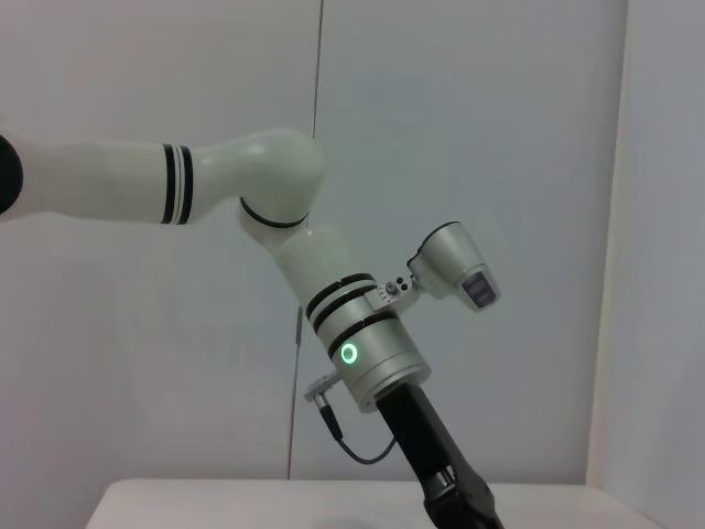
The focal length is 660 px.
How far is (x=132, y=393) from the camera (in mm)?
756

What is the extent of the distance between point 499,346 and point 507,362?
0.022 metres

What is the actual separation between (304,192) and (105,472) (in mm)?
451

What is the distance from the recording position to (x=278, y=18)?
762mm

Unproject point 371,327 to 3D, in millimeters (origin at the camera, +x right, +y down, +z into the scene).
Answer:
(9, 45, 487)

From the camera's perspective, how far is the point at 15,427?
0.734 metres

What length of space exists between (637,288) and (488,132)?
25.3 cm

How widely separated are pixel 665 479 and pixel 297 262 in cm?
47.8

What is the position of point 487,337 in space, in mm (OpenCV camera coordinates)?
(158, 89, 828)

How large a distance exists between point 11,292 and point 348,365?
44.4 cm

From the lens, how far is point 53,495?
2.441ft

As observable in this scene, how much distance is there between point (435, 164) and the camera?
0.805 m

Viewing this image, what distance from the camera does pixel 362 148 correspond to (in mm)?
789

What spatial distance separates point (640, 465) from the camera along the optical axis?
755mm

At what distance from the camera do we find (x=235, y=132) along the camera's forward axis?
76.4cm

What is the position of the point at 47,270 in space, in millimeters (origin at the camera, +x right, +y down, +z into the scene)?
(-340, 5, 735)

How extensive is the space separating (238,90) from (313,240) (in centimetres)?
32.1

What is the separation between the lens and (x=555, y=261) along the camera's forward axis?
2.748 ft
